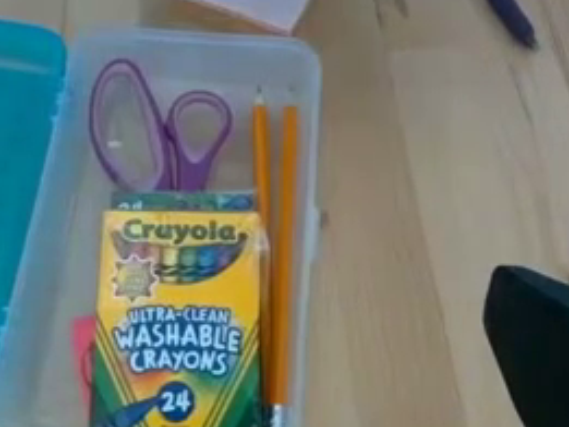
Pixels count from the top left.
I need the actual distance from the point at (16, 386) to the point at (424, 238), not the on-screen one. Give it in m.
0.21
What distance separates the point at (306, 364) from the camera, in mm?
335
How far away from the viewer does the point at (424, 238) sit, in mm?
366
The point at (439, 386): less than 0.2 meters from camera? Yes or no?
No.
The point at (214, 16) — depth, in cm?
42
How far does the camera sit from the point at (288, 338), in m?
0.30
